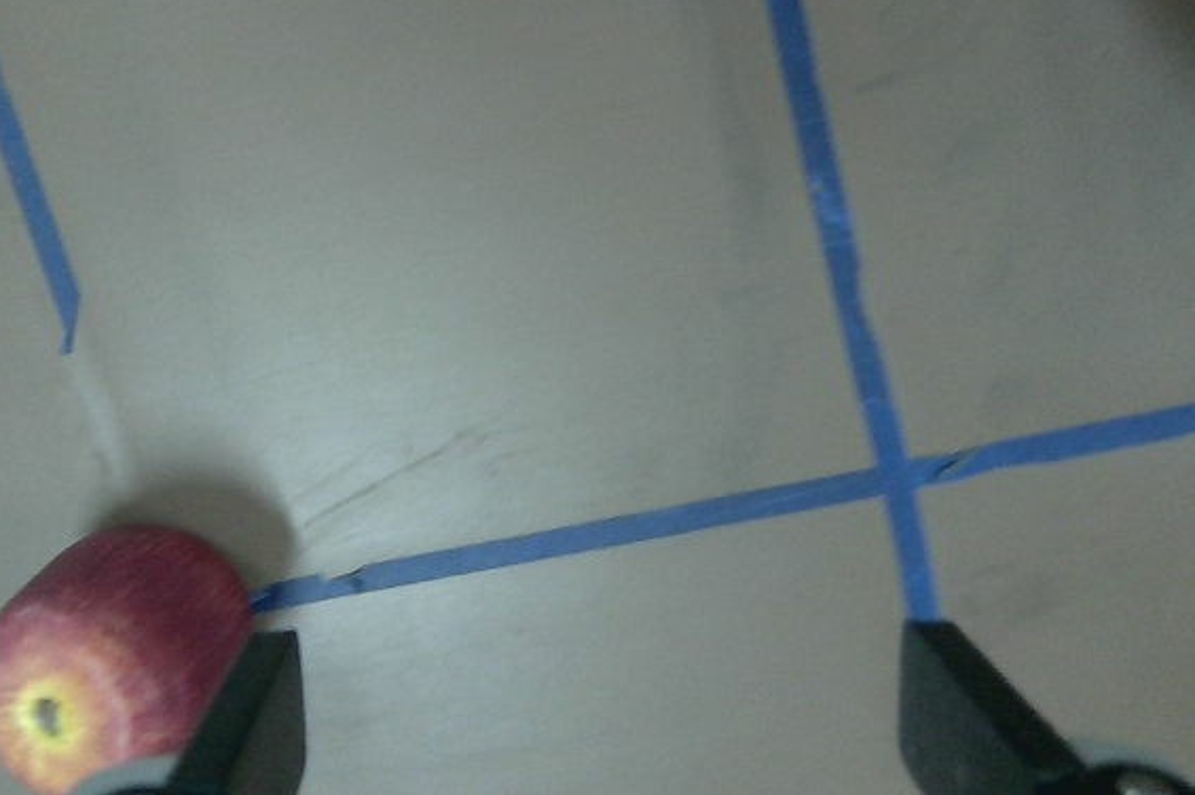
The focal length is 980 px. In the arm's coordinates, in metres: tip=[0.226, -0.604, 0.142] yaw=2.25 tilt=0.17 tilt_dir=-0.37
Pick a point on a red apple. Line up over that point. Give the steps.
Red apple: pixel (102, 664)
Where the gripper would land: (630, 404)
Gap right in the image ≈ -0.147 m
Gap up in the image ≈ -0.065 m
Image right, in the arm's axes = (cos(yaw), sin(yaw)) = (cos(2.25), sin(2.25)) = (-0.628, 0.778)
Image up, in the arm's axes = (-sin(yaw), cos(yaw)) = (-0.778, -0.628)
Move = gap right × image right + gap up × image up = -0.147 × (-0.628, 0.778) + (-0.065) × (-0.778, -0.628) = (0.143, -0.074) m
Goal = tip + move = (0.226, -0.604) + (0.143, -0.074) = (0.369, -0.678) m
Distance to move = √(0.143² + (-0.074)²) = 0.161 m
Already lined up (within 0.02 m)? 0.161 ≥ 0.02, so no
